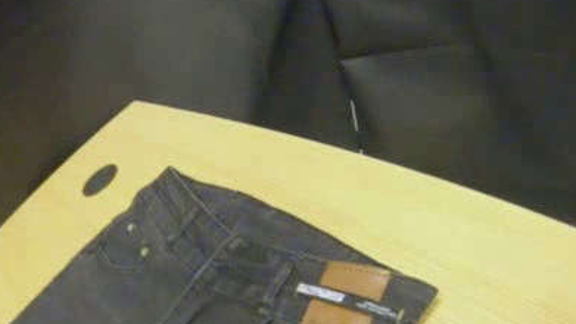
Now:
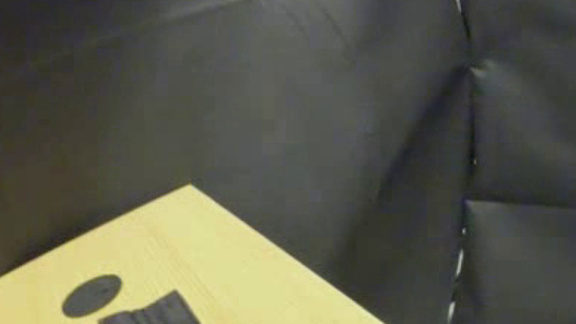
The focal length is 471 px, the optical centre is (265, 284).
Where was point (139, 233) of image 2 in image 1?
[119, 140]
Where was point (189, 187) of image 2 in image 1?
[136, 102]
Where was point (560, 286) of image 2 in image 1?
[434, 109]
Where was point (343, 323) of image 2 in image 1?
[262, 144]
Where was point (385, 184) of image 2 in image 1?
[272, 66]
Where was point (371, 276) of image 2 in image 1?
[285, 132]
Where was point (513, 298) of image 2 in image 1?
[402, 126]
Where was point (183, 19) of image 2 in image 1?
out of view
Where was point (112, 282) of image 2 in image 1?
[111, 168]
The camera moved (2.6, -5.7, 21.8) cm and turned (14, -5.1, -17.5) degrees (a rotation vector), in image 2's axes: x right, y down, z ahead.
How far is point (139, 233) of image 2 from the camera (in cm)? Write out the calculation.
Match in image 1: (119, 140)
Lens distortion: too large to triangulate
Depth by eye ≈ 43.0 cm
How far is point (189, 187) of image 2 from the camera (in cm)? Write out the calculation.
Match in image 1: (136, 102)
Lens distortion: too large to triangulate
Depth by eye ≈ 48.7 cm
